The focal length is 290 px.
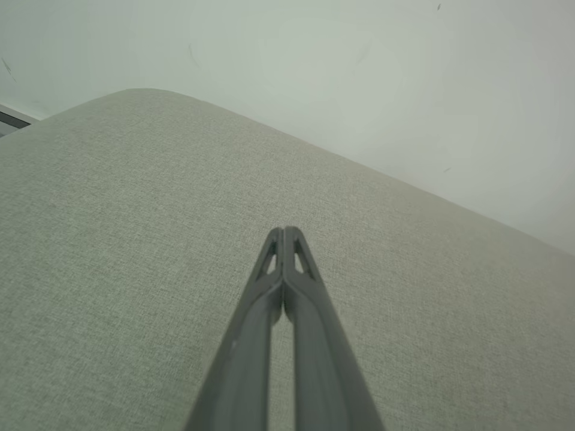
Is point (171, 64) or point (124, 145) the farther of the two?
point (171, 64)

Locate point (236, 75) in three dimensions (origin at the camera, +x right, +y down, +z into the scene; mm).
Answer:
(-104, -292, 612)

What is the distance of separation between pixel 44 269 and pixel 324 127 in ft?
1.845

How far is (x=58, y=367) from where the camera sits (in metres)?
0.151

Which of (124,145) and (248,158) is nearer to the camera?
(124,145)

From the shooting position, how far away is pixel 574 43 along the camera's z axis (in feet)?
1.609

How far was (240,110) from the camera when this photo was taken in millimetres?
648

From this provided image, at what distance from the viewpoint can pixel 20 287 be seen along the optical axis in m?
0.173

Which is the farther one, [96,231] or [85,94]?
[85,94]

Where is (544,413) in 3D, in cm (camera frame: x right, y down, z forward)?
(21.3, 16.3, 22.4)

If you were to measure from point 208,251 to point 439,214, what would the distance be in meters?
0.345

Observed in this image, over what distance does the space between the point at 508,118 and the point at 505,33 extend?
15.4cm

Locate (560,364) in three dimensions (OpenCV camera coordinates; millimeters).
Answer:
(264, 144, 265)

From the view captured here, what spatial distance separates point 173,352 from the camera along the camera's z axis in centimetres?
17.7

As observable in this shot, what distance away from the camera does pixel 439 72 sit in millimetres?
552

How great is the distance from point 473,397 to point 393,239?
0.161m

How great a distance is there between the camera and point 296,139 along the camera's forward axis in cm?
47.9

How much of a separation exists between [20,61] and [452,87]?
97.4 cm

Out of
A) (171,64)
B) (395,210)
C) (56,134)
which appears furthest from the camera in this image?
(171,64)

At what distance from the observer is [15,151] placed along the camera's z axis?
0.872 ft

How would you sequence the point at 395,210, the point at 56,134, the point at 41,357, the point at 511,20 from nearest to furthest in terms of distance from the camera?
the point at 41,357, the point at 56,134, the point at 395,210, the point at 511,20

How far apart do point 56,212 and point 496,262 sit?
476 millimetres

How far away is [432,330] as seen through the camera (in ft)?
0.810
